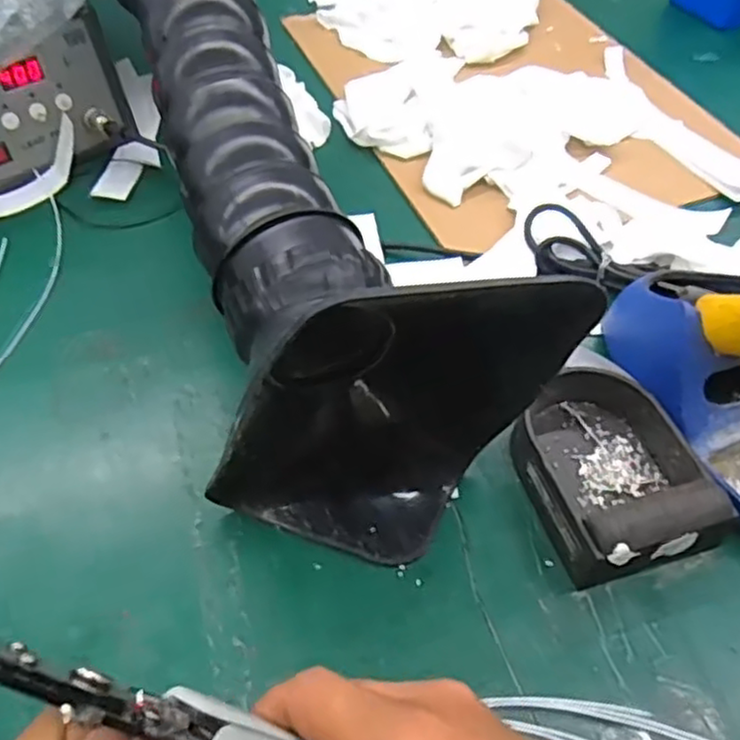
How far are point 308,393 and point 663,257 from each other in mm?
255

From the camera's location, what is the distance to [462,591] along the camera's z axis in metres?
0.34

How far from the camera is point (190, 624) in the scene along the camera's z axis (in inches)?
12.63

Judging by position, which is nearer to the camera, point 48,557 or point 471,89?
point 48,557

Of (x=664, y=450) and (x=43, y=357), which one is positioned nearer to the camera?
(x=664, y=450)

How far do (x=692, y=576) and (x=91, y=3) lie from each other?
0.52 meters

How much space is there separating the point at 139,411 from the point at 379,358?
14.1 centimetres

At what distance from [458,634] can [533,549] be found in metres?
0.06

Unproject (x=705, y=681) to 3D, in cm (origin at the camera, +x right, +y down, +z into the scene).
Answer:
(14.3, 13.2, 31.3)

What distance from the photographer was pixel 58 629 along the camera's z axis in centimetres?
31.5

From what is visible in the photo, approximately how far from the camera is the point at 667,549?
0.33m

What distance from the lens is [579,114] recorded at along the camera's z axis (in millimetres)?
537

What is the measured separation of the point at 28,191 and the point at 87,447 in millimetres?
224

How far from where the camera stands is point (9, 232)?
1.533 ft

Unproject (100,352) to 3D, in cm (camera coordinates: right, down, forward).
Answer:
(-15.9, -1.1, 41.2)

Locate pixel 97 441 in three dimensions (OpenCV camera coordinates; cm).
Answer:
(-14.6, 3.8, 37.7)

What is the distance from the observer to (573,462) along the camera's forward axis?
371mm

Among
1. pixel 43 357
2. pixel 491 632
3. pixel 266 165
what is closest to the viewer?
pixel 491 632

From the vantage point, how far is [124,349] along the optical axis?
16.29 inches

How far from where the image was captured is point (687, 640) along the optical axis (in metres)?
0.32

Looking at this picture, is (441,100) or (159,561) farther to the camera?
(441,100)

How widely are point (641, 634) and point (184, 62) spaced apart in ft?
1.23

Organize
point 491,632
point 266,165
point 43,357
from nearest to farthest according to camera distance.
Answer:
point 491,632, point 266,165, point 43,357
